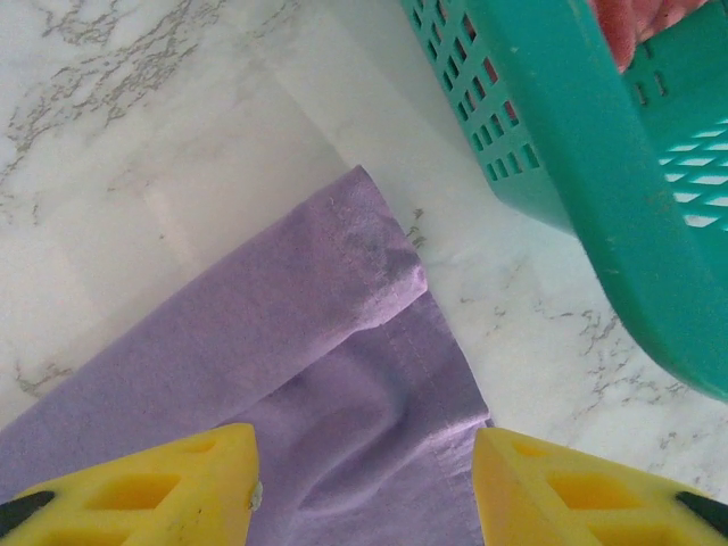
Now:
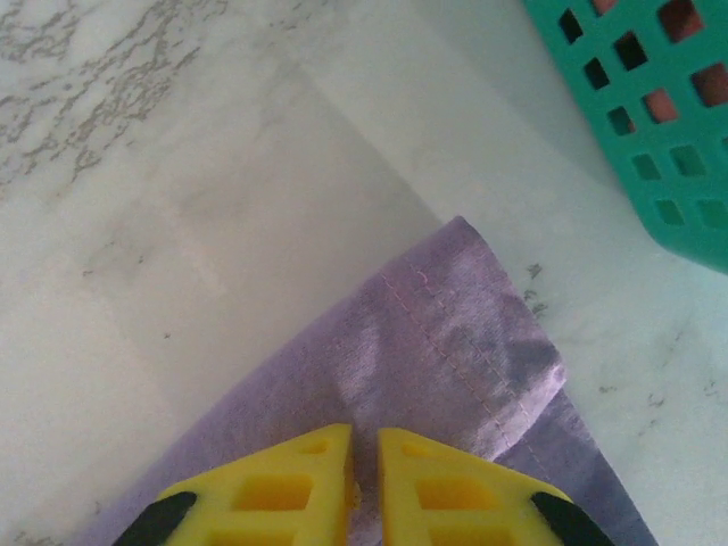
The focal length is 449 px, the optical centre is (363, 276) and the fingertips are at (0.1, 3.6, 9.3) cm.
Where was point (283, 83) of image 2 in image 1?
[253, 72]
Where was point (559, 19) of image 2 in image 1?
[427, 44]
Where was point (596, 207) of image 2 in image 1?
[462, 173]
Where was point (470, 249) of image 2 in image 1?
[362, 183]
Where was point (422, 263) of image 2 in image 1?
[332, 191]
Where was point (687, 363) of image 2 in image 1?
[523, 287]
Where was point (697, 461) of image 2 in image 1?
[527, 356]
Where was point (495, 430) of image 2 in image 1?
[375, 305]
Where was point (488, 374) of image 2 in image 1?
[371, 266]
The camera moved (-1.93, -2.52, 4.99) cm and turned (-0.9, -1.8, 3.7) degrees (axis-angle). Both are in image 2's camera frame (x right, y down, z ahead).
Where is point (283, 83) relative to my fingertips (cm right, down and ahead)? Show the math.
Match in image 1: (253, 72)
Lens distortion: small, but the point shifts too little to triangulate reliably
Depth ≈ 10.2 cm
Right of the camera = (x − centre x) × depth / focal length = (283 − 363) × 10.2 / 449 = -1.8 cm
Down from the camera = (y − centre y) × depth / focal length = (83 − 276) × 10.2 / 449 = -4.4 cm
Offset = (right, down, depth) − fingertips = (-1.8, -4.4, 10.2) − (0.1, 3.6, 9.3) = (-1.9, -8.0, 0.9) cm
Is that point where the fingertips would close? no
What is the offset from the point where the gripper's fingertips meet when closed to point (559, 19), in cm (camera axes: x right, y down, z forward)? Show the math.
Match in image 1: (427, 44)
Lens distortion: small
Corrected for the turn = (427, 44) rotated by (0.9, 1.8, -3.7) degrees = (426, 30)
Disparity in x = 426 − 559 = -133 px
Pixels from centre = 426 − 363 = 63 px
Depth = (focal length × move right − pixels from centre × move ahead) / disparity = (449 × (-1.93) − 63 × 4.99) / (-133) = (-866.57 − 314.37) / (-133) = -1180.94 / (-133) = 8.9 cm
Right of the camera = (x − centre x) × depth / focal length = (559 − 363) × 8.9 / 449 = 3.9 cm
Down from the camera = (y − centre y) × depth / focal length = (19 − 276) × 8.9 / 449 = -5.1 cm
Offset = (right, down, depth) − fingertips = (3.9, -5.1, 8.9) − (0.1, 3.6, 9.3) = (3.8, -8.7, -0.4) cm
Is that point where the fingertips would close? no
